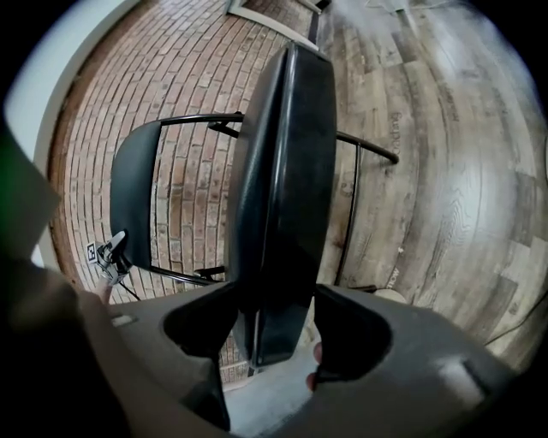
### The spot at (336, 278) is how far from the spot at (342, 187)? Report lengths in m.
Close to 0.343 m.

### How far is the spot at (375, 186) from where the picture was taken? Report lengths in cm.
Approximately 36.8 cm.

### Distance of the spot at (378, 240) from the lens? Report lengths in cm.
35.3 cm or so.

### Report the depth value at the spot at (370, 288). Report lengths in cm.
Approximately 33.9 cm.

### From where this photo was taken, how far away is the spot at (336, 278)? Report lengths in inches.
14.9 in or so.

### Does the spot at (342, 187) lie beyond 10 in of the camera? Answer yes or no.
Yes.

